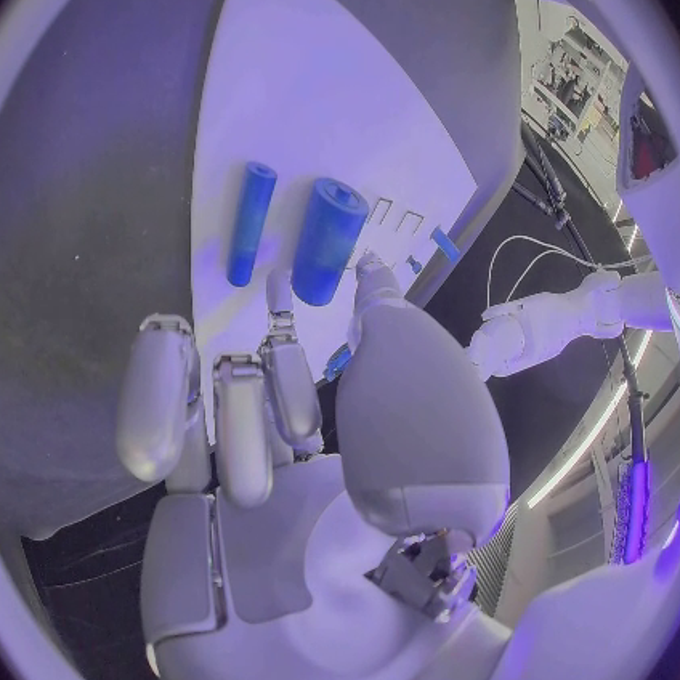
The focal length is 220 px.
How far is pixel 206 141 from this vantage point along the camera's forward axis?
0.191 ft

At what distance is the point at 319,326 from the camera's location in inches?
9.63

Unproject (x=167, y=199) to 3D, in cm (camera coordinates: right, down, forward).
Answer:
(-7.1, -4.7, 6.3)

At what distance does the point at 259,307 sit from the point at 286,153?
0.089 meters

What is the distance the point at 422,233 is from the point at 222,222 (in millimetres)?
237

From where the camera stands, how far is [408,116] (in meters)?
0.110

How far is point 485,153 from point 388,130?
231 millimetres

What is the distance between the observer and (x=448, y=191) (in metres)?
0.223

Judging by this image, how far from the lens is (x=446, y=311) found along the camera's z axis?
0.768m

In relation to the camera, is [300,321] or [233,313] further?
[300,321]

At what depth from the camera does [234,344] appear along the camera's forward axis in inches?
6.18

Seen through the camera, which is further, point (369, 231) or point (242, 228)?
point (369, 231)

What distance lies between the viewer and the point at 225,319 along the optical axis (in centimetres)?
13.3

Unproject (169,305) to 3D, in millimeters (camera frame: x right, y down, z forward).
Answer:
(-95, -15, 95)

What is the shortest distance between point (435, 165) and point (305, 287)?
16.2 cm

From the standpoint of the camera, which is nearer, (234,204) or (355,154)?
(234,204)

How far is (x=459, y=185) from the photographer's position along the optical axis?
233 millimetres

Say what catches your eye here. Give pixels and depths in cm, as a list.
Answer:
- thick blue cylinder (329,239): 10.7 cm
